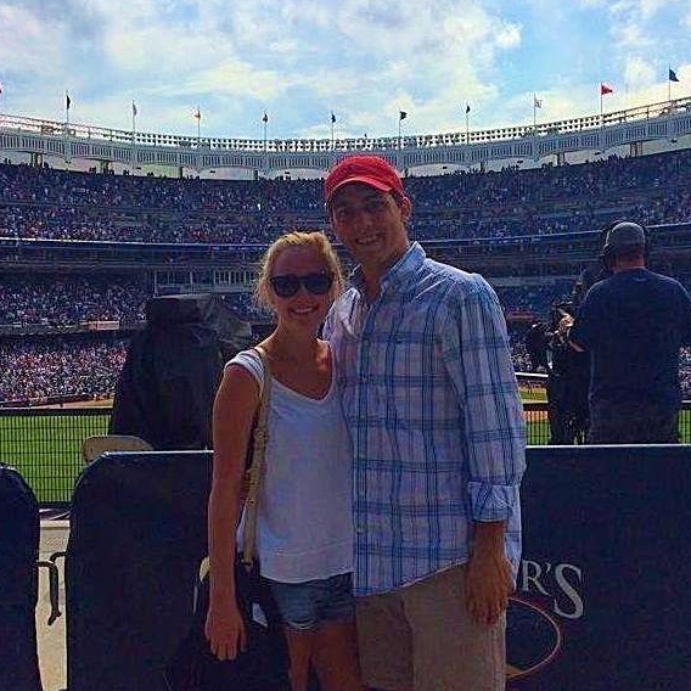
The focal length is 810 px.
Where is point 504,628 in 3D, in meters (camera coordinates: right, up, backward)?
(0.47, -0.83, -2.39)

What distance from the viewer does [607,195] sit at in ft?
167

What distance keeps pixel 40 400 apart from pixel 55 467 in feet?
77.3

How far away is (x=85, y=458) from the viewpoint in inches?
155

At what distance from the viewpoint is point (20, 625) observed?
114 inches

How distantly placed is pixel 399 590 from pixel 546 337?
4272 mm

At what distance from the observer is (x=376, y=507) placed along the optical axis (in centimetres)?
237

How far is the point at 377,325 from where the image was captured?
7.79 ft

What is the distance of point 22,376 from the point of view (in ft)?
115

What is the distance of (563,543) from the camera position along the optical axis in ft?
9.27

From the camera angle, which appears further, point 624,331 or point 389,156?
point 389,156

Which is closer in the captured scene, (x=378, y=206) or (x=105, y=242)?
(x=378, y=206)

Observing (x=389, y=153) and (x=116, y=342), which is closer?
(x=116, y=342)

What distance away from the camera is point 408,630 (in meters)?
2.51

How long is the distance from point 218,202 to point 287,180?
605 cm

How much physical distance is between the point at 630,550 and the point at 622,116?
55950 millimetres

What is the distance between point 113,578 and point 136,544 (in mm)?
145

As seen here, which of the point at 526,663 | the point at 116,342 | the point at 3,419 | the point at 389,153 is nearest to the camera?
the point at 526,663

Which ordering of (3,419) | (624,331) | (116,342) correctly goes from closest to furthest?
(624,331) → (3,419) → (116,342)

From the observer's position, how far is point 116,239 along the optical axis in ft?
161

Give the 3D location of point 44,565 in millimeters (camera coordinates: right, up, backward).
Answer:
(-1113, -812, -3010)

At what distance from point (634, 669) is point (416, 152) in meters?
58.0

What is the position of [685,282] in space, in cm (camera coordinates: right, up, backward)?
(1854, 342, -4396)
